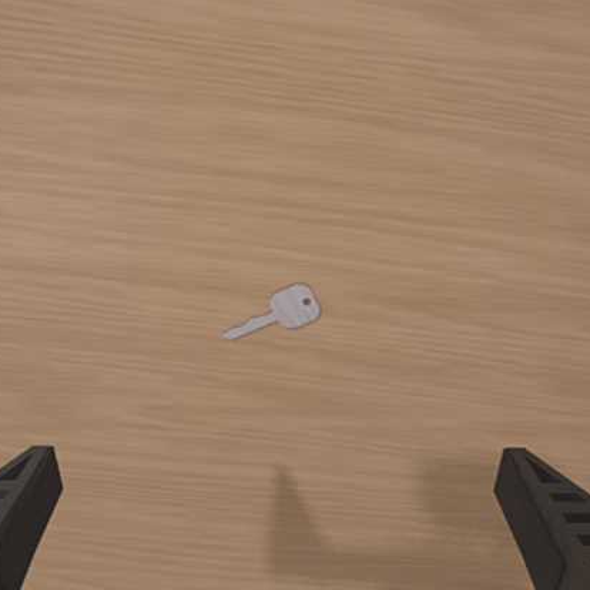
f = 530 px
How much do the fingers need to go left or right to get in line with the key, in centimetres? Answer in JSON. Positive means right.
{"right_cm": 0.2}
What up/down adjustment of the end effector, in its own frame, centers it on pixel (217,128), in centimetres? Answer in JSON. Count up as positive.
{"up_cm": 4.8}
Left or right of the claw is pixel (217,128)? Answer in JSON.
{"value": "left"}
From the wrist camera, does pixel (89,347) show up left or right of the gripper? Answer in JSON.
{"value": "left"}
